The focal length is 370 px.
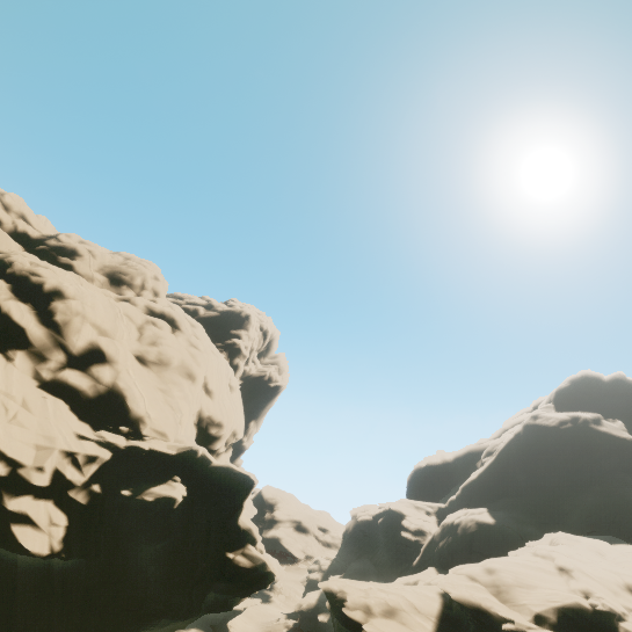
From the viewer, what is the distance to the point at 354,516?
71.7 metres

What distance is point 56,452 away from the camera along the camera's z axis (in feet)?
55.1

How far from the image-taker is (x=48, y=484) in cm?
1577

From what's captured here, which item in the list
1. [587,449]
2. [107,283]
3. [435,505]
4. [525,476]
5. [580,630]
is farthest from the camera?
[435,505]

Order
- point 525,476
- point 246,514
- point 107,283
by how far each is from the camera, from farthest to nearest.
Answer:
1. point 246,514
2. point 525,476
3. point 107,283

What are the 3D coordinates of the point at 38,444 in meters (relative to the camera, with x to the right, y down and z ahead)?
(-12.28, 5.80, 16.75)

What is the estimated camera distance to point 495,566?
23161 millimetres

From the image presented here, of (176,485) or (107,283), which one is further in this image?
(107,283)

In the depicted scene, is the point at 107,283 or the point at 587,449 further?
the point at 587,449

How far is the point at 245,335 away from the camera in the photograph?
56.8 metres

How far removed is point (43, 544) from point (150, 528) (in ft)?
12.7

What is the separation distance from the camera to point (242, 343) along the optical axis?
181 ft

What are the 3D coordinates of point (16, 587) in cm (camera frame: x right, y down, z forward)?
(-1235, 1129, 1528)

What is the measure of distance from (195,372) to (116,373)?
576 cm

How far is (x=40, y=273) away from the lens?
92.8 feet

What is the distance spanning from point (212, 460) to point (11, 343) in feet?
44.7

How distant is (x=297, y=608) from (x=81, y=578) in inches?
1770

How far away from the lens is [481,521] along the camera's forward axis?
44294mm

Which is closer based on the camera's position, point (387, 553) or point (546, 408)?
point (387, 553)

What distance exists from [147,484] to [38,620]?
5991 millimetres

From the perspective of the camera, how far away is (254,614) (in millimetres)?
57114

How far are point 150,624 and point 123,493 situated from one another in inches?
236

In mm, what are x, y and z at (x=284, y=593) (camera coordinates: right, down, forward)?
(-6221, 56205, 72101)
